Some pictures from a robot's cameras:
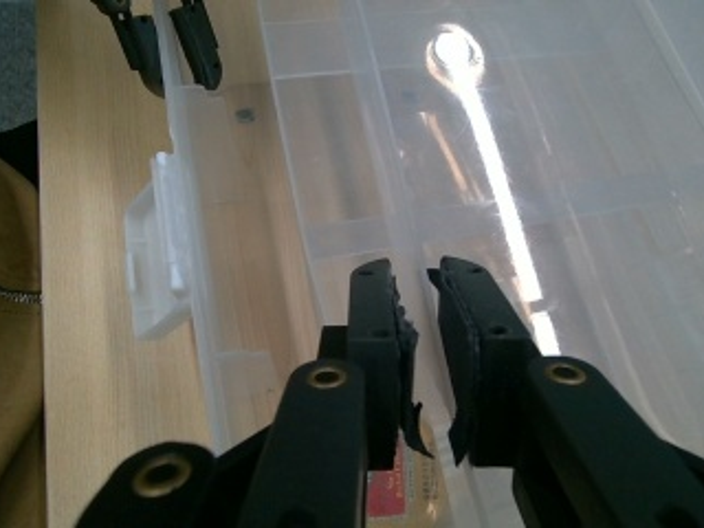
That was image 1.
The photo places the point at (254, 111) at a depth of 33.7cm.
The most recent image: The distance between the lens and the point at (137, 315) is 21.9cm.
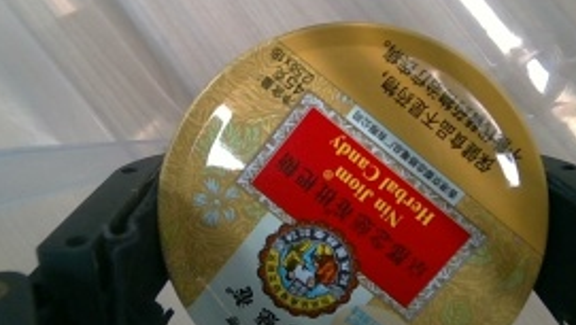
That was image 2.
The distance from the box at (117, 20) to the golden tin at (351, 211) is 12.0cm.
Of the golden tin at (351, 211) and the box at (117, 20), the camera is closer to the golden tin.
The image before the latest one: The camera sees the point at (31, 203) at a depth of 31.2cm.
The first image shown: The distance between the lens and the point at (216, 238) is 29.7cm.
